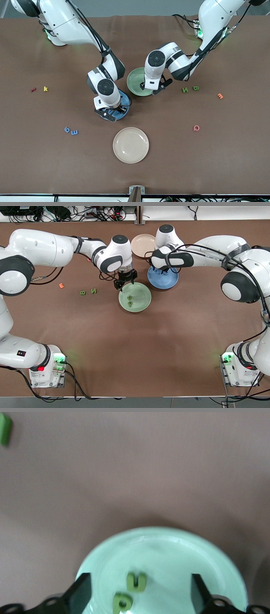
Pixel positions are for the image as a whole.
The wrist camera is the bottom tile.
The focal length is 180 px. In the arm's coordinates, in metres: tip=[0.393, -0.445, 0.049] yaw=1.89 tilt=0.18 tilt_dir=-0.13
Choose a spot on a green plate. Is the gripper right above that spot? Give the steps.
Green plate: pixel (213, 556)
Going straight down, the gripper lands at: (147, 557)
Error right in the picture ≈ 0.073 m
Error up in the picture ≈ 0.010 m
Picture right, in the arm's axes = (cos(yaw), sin(yaw)) = (cos(1.89), sin(1.89)) = (-0.314, 0.949)
Picture up, in the arm's axes = (-sin(yaw), cos(yaw)) = (-0.949, -0.314)
Move = error right · picture right + error up · picture up = 0.073 · (-0.314, 0.949) + 0.010 · (-0.949, -0.314) = (-0.032, 0.066) m
Target = tip + move = (0.393, -0.445) + (-0.032, 0.066) = (0.361, -0.379) m
Distance to move = √((-0.032)² + 0.066²) = 0.073 m
Lined up (within 0.02 m)? 0.073 ≥ 0.02, so no
